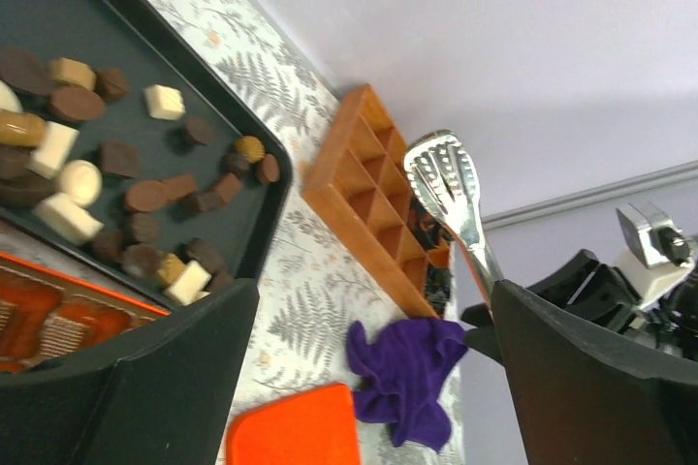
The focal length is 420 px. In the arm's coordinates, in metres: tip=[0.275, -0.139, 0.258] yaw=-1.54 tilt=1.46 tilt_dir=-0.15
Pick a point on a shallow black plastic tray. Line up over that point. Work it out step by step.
Shallow black plastic tray: at (106, 33)
Going straight down, the gripper lands at: (58, 364)
Error right in the picture: about -0.054 m (as if seen from straight overhead; perspective puts the point's pixel right of the landing spot)
Error up in the picture: about 0.272 m
Picture right, in the arm's axes = (cos(yaw), sin(yaw)) = (cos(-1.54), sin(-1.54)) = (0.031, -1.000)
Picture up, in the arm's axes = (-sin(yaw), cos(yaw)) = (1.000, 0.031)
Move = error right * picture right + error up * picture up = -0.054 * (0.031, -1.000) + 0.272 * (1.000, 0.031) = (0.270, 0.062) m
Target = tip + move = (0.275, -0.139) + (0.270, 0.062) = (0.545, -0.077) m
Length of the move = sqrt(0.270^2 + 0.062^2) = 0.277 m
Lined up before the move (within 0.02 m)? 0.277 >= 0.02, so no
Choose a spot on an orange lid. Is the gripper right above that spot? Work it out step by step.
Orange lid: at (298, 430)
Going straight down, the gripper lands at: (58, 364)
Error right in the picture: about 0.229 m
Error up in the picture: about -0.029 m
Picture right, in the arm's axes = (cos(yaw), sin(yaw)) = (cos(-1.54), sin(-1.54)) = (0.031, -1.000)
Picture up, in the arm's axes = (-sin(yaw), cos(yaw)) = (1.000, 0.031)
Move = error right * picture right + error up * picture up = 0.229 * (0.031, -1.000) + (-0.029) * (1.000, 0.031) = (-0.022, -0.230) m
Target = tip + move = (0.275, -0.139) + (-0.022, -0.230) = (0.253, -0.369) m
Length of the move = sqrt((-0.022)^2 + (-0.230)^2) = 0.231 m
Lined up (within 0.02 m)? 0.231 >= 0.02, so no
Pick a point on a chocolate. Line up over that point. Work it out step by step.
Chocolate: at (75, 104)
Going straight down, the gripper lands at: (58, 364)
Error right in the picture: about -0.056 m (as if seen from straight overhead; perspective puts the point's pixel right of the landing spot)
Error up in the picture: about 0.176 m
Picture right, in the arm's axes = (cos(yaw), sin(yaw)) = (cos(-1.54), sin(-1.54)) = (0.031, -1.000)
Picture up, in the arm's axes = (-sin(yaw), cos(yaw)) = (1.000, 0.031)
Move = error right * picture right + error up * picture up = -0.056 * (0.031, -1.000) + 0.176 * (1.000, 0.031) = (0.174, 0.061) m
Target = tip + move = (0.275, -0.139) + (0.174, 0.061) = (0.449, -0.078) m
Length of the move = sqrt(0.174^2 + 0.061^2) = 0.184 m
Lined up before the move (within 0.02 m)? 0.184 >= 0.02, so no
